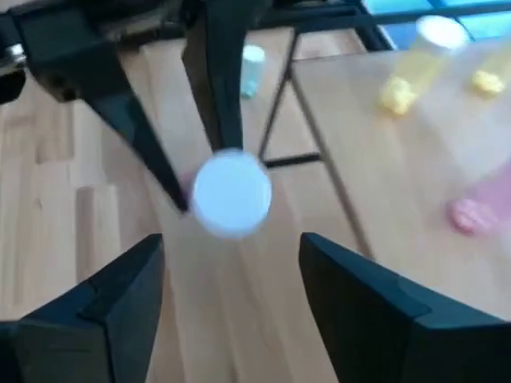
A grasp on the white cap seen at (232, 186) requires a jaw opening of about 1 inch.
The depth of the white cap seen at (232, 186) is 4 inches.
